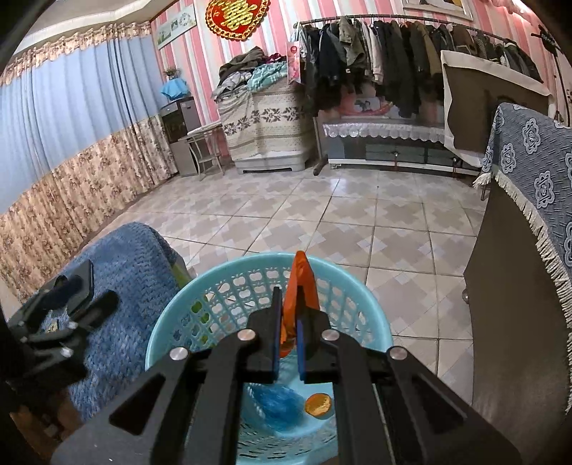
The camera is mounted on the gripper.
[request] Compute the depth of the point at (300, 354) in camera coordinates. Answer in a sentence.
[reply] Measured from the camera, the point at (300, 354) is 0.07 meters away.
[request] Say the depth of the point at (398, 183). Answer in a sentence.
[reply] The depth of the point at (398, 183) is 1.44 meters.
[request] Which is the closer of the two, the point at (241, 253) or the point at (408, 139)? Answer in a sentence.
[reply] Of the point at (241, 253) and the point at (408, 139), the lower depth value goes to the point at (241, 253).
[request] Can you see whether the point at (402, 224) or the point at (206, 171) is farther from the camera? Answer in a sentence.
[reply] Comparing the point at (206, 171) and the point at (402, 224), the more distant object is the point at (206, 171).
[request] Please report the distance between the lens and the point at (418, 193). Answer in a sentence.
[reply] From the look of it, the point at (418, 193) is 1.29 meters from the camera.
